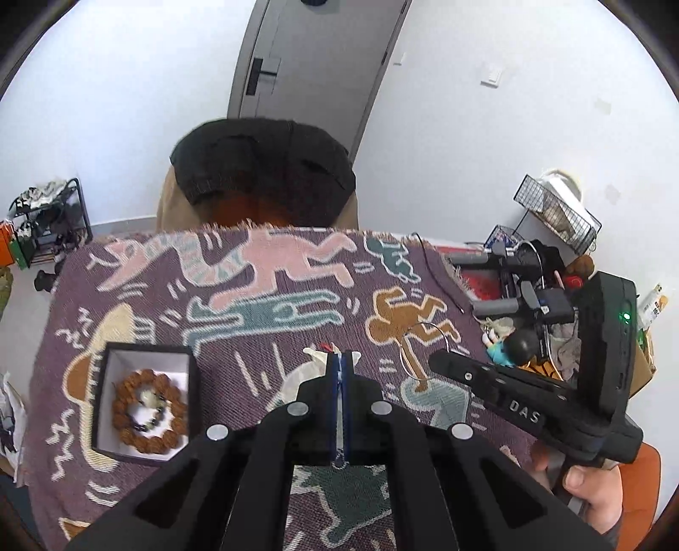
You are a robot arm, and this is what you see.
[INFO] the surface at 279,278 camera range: 15.8 inches
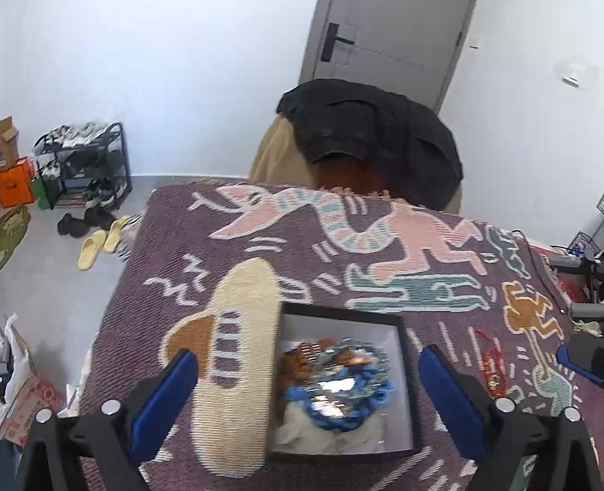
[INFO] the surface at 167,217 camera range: 13.2 inches
